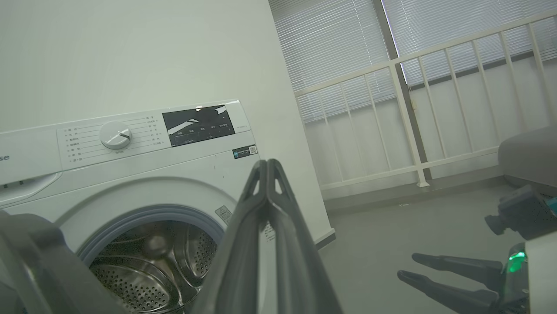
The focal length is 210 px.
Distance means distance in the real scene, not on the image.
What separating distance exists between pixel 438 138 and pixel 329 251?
1.12 metres

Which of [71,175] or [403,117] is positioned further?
[403,117]

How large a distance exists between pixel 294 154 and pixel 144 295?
0.96 m

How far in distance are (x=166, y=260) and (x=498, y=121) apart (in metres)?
2.09

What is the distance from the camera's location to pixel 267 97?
1.26 metres

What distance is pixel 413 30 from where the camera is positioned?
4.675ft

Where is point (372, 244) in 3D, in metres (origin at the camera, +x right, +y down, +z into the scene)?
(0.536, 0.522, 1.178)

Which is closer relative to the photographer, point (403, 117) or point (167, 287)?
point (167, 287)

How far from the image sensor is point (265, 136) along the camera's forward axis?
123.5cm

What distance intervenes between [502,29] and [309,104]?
1332mm

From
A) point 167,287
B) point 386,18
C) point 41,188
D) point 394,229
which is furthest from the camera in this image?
point 386,18

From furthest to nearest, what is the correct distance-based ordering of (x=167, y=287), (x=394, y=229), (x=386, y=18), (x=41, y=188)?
(x=386, y=18), (x=394, y=229), (x=167, y=287), (x=41, y=188)

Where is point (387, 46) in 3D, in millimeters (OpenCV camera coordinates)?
(782, -738, 1478)

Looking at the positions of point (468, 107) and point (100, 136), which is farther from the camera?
point (468, 107)

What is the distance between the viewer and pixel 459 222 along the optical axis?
3.654 feet

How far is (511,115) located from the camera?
1334 millimetres

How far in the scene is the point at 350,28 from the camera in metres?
1.53

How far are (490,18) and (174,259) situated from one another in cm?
221.6

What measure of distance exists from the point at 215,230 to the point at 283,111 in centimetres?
93.4

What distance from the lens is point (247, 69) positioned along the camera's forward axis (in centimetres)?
116.3

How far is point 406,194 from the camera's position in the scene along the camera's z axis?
162.3cm

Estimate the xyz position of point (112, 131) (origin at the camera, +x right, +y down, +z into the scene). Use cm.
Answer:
(-33.0, -3.9, 41.7)

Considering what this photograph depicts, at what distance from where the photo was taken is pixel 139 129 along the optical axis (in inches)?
17.74
